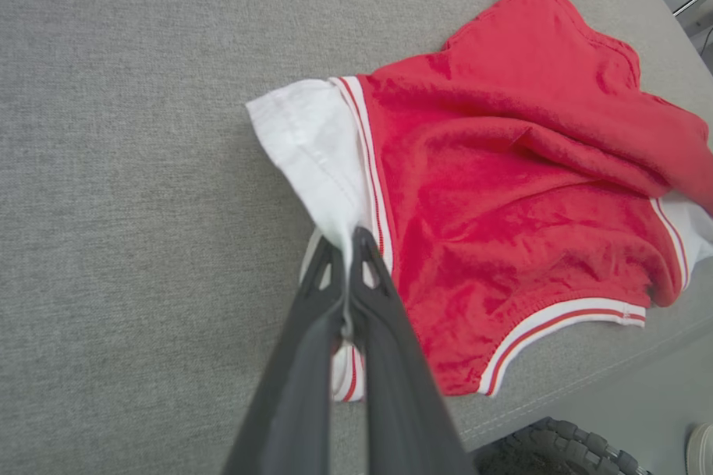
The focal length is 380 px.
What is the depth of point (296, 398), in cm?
6.1
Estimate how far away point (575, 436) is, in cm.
42.4
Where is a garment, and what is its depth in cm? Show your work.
Position in the image: (536, 185)
Edge pixels: (444, 47), (575, 322)
Size in pixels = sqrt((575 - 444)^2 + (322 - 47)^2) = 305 px
Real size: about 19.4 cm
Depth = focal length * real size / size in pixels = 380 * 19.4 / 305 = 24.2 cm
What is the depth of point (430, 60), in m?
0.238
